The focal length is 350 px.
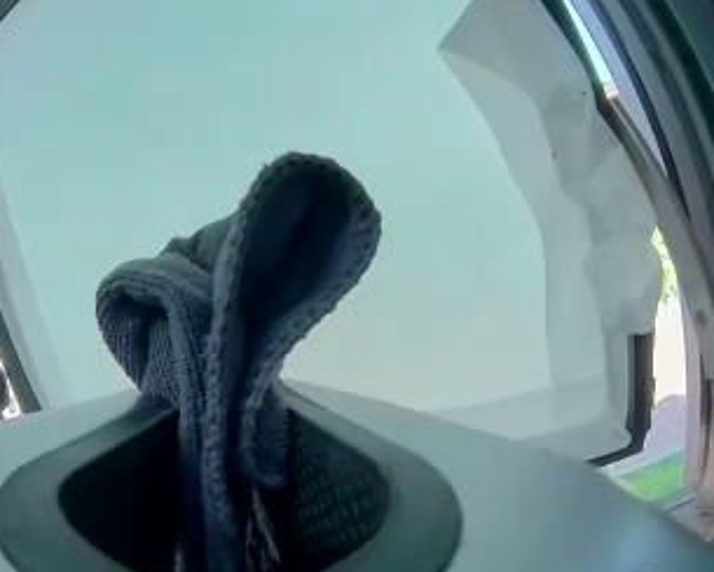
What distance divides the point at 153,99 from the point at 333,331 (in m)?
0.318

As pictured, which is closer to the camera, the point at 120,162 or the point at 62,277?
the point at 120,162

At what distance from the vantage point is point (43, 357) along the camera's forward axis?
42.6cm

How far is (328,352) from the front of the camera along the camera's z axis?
36.2cm

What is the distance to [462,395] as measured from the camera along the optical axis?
1.183 ft

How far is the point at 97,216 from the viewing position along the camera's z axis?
34.9 centimetres

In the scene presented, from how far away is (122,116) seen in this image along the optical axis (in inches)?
12.25

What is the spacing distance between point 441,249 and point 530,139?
0.382 ft

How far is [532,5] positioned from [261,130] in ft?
0.836

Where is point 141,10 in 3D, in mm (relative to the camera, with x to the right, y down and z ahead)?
(-230, -316, 274)

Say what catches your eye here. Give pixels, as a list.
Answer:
- cloth (242, 291)

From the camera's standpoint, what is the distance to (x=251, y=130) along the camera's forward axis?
12.21 inches

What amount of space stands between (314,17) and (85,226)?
372 millimetres

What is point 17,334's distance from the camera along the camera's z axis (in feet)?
1.340

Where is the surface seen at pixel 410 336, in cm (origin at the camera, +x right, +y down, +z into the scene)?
(5.1, 4.7, 34.9)

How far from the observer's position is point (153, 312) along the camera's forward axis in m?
0.085

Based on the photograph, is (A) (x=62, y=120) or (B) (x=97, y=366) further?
(B) (x=97, y=366)
